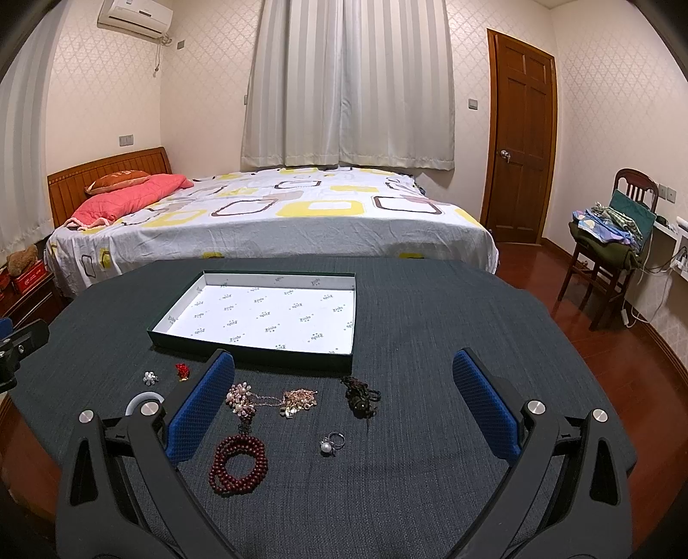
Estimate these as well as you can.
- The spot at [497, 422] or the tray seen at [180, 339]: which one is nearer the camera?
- the spot at [497, 422]
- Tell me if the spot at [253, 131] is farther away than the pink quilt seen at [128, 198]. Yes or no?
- yes
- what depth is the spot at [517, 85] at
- about 144.7 centimeters
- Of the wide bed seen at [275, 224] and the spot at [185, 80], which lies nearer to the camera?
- the wide bed seen at [275, 224]
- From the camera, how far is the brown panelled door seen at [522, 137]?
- about 167.5 centimeters
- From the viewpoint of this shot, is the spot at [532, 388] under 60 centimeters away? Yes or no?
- yes
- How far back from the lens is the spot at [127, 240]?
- about 72.0 centimeters
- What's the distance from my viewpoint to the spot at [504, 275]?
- about 163.2 centimeters
